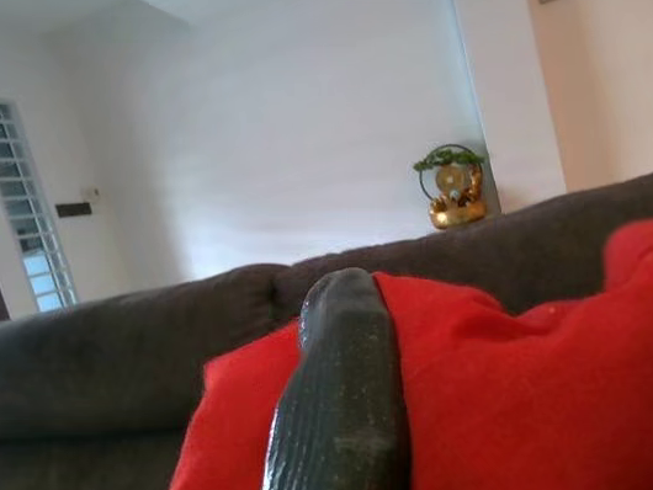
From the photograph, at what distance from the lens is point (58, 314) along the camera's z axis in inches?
33.34

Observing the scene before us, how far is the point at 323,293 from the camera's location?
0.271ft

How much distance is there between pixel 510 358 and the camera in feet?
0.193

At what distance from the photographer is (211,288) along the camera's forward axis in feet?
2.457

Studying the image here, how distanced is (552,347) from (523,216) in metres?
0.573

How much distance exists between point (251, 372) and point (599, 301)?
0.184ft

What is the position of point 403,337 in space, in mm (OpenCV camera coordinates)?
(10, 13, 67)

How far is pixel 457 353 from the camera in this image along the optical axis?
0.061 m

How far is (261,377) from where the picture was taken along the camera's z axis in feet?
0.283

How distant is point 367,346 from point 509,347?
1.8 centimetres

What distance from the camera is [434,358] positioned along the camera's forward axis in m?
0.062

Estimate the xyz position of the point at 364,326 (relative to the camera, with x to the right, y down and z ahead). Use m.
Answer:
(0.005, 0.011, 0.067)

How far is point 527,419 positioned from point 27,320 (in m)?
0.985

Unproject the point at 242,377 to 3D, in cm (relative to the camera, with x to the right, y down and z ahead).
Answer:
(-1.5, 2.3, 8.7)

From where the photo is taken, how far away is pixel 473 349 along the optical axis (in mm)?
62

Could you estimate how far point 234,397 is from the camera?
0.085 metres

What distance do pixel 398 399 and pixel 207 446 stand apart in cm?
3.6
